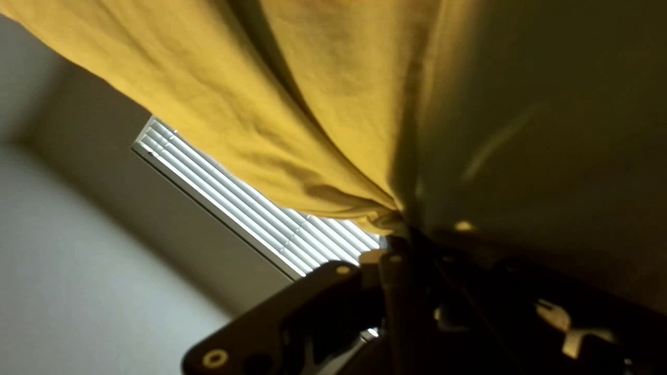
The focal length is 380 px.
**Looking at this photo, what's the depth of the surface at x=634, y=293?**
The camera is 4.7 in from the surface at x=634, y=293.

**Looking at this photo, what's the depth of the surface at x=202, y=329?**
The camera is 60.3 in from the surface at x=202, y=329.

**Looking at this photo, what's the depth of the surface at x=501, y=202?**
The camera is 4.8 in from the surface at x=501, y=202.

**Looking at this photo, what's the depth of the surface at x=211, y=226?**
The camera is 66.3 in from the surface at x=211, y=226.

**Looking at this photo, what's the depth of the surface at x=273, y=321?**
The camera is 3.8 in from the surface at x=273, y=321.

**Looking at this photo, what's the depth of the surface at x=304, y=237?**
The camera is 63.0 in from the surface at x=304, y=237.

